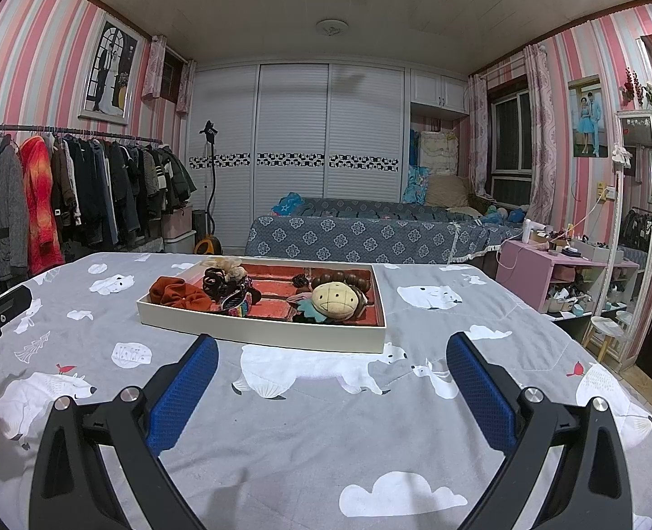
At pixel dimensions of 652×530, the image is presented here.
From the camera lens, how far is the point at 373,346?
302 millimetres

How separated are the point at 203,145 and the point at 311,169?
156.6 cm

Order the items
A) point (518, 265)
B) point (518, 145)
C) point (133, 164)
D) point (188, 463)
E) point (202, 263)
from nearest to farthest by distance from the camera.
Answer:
point (188, 463) < point (202, 263) < point (518, 265) < point (133, 164) < point (518, 145)

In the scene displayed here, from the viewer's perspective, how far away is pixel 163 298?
33.5 cm

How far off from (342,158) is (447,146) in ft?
5.017

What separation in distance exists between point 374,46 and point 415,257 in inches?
111.75

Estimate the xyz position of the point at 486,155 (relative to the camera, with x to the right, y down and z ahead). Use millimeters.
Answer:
(2023, -1368, 2899)

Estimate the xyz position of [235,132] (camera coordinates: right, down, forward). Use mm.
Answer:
(-1217, -1763, 3312)

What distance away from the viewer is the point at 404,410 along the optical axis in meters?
0.212

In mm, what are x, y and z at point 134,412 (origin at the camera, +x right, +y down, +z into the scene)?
(-49, 38, 51)

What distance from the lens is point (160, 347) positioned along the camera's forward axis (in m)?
0.286

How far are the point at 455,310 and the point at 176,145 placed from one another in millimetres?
3970

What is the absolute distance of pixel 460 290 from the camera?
474 mm

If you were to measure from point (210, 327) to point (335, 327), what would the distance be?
154mm

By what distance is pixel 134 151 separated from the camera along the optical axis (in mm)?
1788

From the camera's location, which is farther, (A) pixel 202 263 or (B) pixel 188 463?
(A) pixel 202 263

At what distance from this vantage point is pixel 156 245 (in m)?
2.400

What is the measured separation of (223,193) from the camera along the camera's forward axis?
11.610 feet

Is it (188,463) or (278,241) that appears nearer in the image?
(188,463)

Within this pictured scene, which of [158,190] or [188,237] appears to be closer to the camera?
[158,190]

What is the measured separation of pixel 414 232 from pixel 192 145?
328.1 cm

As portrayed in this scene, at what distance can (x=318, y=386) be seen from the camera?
0.249 m

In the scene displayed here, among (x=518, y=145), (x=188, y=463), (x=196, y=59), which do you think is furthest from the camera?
(x=196, y=59)
